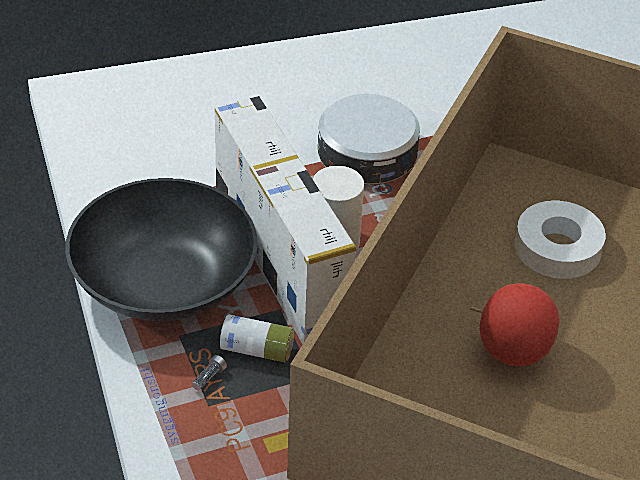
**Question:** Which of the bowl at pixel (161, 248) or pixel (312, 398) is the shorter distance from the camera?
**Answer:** pixel (312, 398)

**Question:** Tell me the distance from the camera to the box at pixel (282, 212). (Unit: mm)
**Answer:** about 1048 mm

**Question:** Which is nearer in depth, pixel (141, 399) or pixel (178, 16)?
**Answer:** pixel (141, 399)

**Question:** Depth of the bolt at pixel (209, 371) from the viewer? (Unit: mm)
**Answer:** about 1047 mm

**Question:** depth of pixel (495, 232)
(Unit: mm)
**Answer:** about 1169 mm

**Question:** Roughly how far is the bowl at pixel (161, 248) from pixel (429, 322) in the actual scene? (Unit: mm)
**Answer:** about 220 mm

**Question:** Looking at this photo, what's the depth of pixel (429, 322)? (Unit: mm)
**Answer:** about 1097 mm

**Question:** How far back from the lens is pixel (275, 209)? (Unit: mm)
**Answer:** about 1053 mm

